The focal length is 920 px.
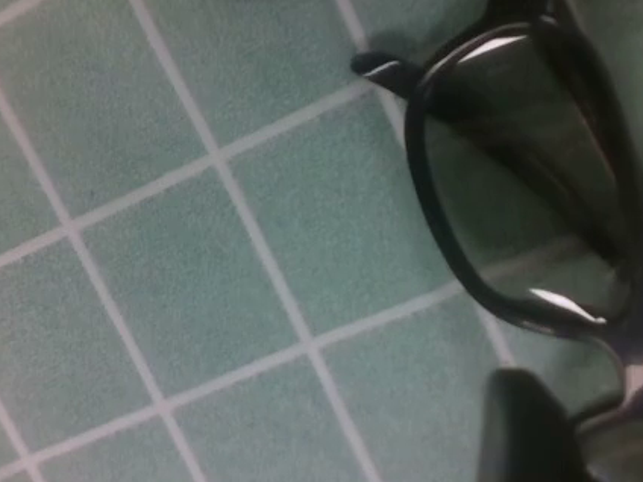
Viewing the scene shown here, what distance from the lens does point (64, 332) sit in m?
0.22

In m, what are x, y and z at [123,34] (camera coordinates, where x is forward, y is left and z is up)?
(0.206, 0.044, 0.046)

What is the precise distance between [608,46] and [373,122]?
5.0cm

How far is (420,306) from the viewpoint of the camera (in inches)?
8.17

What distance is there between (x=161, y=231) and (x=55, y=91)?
4.0cm

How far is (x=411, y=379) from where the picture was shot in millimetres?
211

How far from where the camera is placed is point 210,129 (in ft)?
0.68

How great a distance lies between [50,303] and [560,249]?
119 mm

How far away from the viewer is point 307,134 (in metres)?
0.20

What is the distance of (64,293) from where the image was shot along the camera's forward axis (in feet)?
0.72

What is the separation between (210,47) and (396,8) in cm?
4.1

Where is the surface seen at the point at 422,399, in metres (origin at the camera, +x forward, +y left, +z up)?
(0.211, -0.023, -0.037)

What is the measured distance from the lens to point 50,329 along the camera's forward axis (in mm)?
221

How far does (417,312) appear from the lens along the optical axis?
8.19 inches

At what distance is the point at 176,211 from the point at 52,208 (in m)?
0.03

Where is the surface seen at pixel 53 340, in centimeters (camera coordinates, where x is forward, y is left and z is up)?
(22.2, 6.5, -2.4)

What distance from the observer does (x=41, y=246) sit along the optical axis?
0.714 feet

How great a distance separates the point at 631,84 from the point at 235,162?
8.5 centimetres
